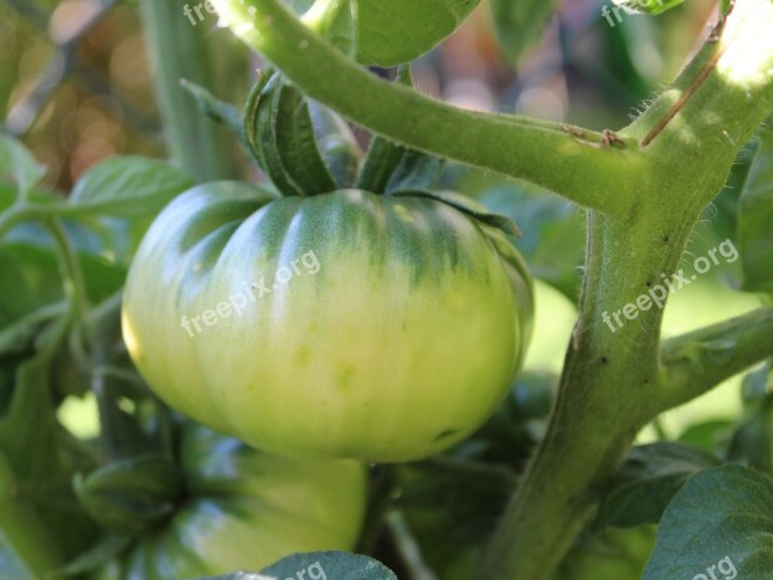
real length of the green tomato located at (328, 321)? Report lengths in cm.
7.8

